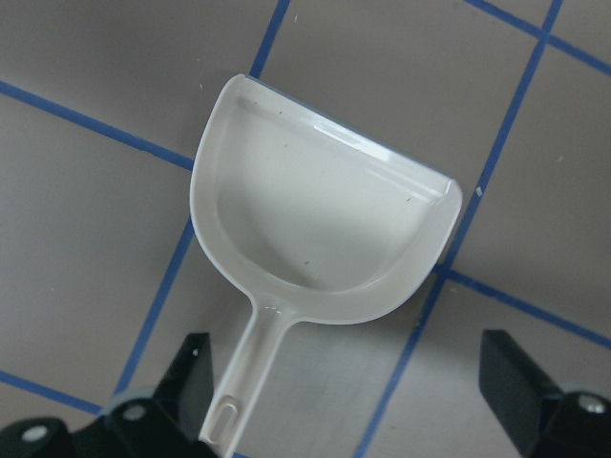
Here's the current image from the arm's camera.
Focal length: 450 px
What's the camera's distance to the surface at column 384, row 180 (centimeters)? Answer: 41.9 cm
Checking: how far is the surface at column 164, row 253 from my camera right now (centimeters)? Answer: 40.1 cm
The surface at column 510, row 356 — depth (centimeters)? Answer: 12.5 cm
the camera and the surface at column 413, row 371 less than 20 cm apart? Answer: no
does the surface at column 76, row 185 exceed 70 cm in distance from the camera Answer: no
